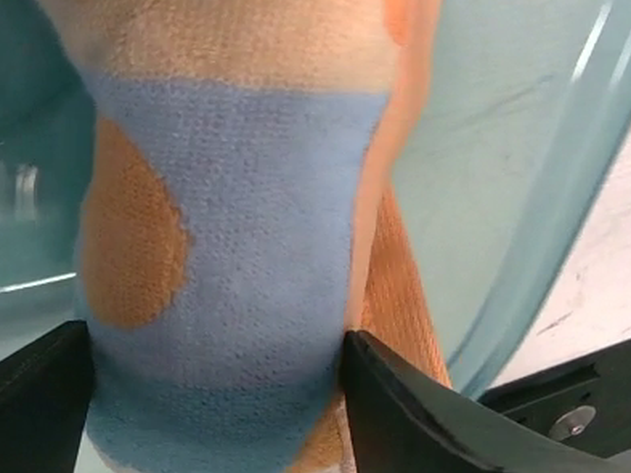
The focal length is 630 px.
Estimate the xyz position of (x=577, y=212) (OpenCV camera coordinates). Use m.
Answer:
(0.103, -0.009, 0.265)

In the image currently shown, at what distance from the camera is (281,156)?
0.109 meters

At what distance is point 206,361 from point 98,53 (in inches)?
2.35

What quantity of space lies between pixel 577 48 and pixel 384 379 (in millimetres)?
148

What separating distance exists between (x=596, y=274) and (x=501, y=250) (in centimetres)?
6.5

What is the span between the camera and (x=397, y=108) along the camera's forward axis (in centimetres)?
12.1

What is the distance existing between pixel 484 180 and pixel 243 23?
151mm

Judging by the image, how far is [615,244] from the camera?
0.289 metres

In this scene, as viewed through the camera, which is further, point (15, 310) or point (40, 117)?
point (15, 310)

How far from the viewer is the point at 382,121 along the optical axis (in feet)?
0.385

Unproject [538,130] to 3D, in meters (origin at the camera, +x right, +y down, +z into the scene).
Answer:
(0.076, -0.036, 0.228)

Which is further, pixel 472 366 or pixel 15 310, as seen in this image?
pixel 472 366

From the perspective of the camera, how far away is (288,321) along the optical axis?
0.121m

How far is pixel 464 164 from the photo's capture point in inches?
8.82

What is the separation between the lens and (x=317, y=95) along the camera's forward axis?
10.7cm

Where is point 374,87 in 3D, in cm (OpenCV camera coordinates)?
(1.0, -2.5, 11.2)

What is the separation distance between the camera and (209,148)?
0.106m

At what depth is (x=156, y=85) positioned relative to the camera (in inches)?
3.97

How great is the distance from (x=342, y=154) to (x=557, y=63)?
0.129 metres

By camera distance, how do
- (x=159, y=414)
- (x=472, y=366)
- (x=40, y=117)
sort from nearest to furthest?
(x=159, y=414)
(x=40, y=117)
(x=472, y=366)

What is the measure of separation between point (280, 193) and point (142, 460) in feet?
0.221

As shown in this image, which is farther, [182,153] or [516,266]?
[516,266]

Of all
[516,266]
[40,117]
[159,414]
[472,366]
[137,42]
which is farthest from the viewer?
[472,366]
